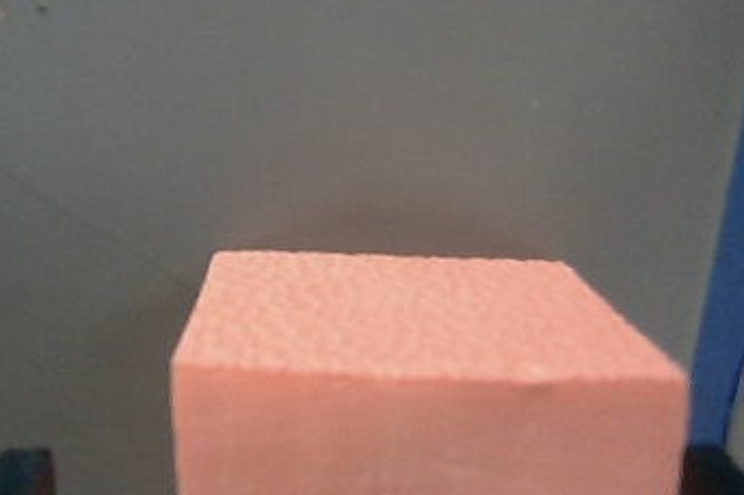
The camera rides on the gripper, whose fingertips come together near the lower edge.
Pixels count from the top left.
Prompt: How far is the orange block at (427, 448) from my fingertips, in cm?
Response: I estimate 4.5 centimetres.

